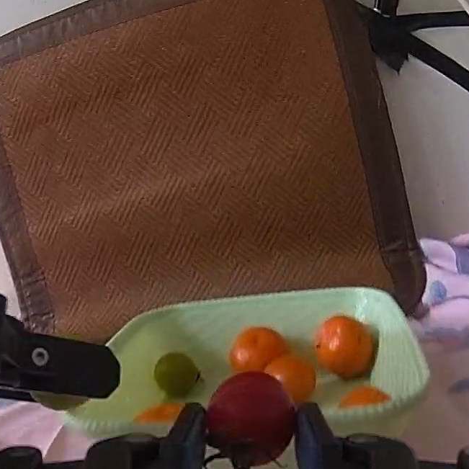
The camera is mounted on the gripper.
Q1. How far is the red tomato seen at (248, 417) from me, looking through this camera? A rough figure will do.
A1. It's roughly 5 inches from the lens.

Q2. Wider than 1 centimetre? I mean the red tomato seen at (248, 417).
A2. Yes

